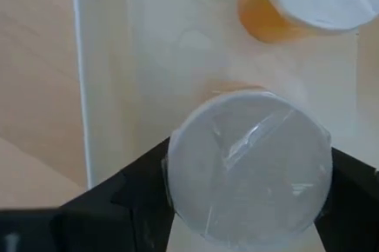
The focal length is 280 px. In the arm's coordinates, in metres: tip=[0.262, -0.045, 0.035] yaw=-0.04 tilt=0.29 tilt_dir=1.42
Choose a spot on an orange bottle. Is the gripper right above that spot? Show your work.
Orange bottle: pixel (244, 162)
Spot straight below the gripper: (246, 146)
Offset right in the picture ≈ -0.004 m
Offset up in the picture ≈ 0.005 m, ignoring height (the point only appears below the landing spot because of the viewpoint)
Picture right, in the arm's axes = (cos(yaw), sin(yaw)) = (cos(-0.04), sin(-0.04)) = (0.999, -0.040)
Picture up, in the arm's axes = (-sin(yaw), cos(yaw)) = (0.040, 0.999)
Move = offset right · picture right + offset up · picture up = -0.004 · (0.999, -0.040) + 0.005 · (0.040, 0.999) = (-0.004, 0.005) m
Target = tip + move = (0.262, -0.045) + (-0.004, 0.005) = (0.258, -0.040) m
Distance to move = √((-0.004)² + 0.005²) = 0.006 m
Lined up (within 0.02 m)? 0.006 < 0.02, so yes
